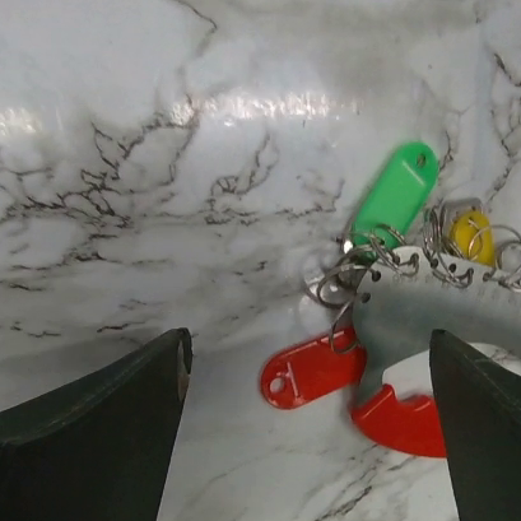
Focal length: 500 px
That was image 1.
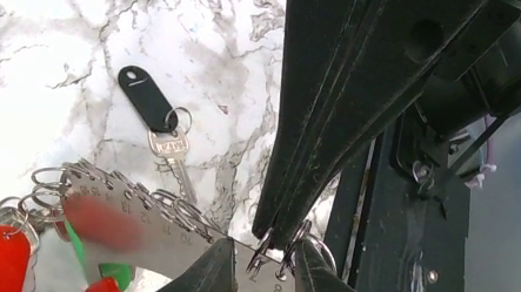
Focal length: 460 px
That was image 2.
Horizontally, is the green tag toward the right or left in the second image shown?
left
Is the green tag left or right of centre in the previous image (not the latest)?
right
